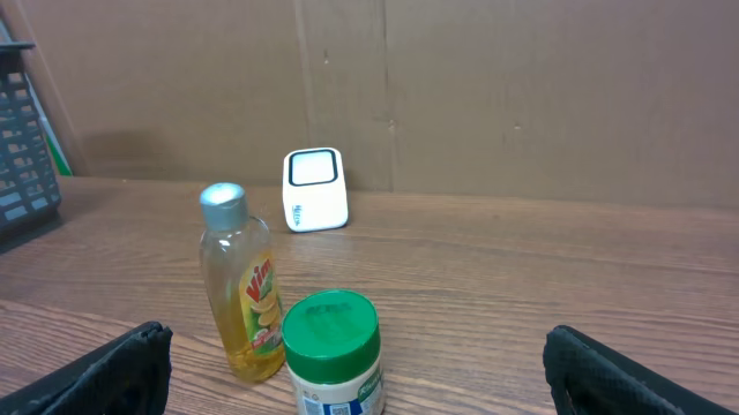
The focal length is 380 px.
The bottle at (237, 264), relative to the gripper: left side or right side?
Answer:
left
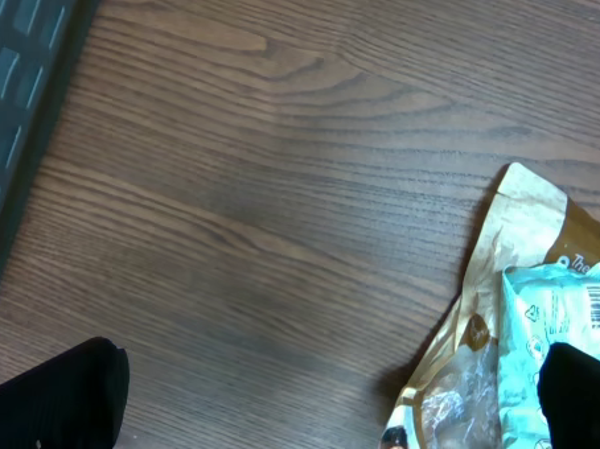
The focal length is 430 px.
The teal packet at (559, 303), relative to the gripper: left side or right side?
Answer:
right
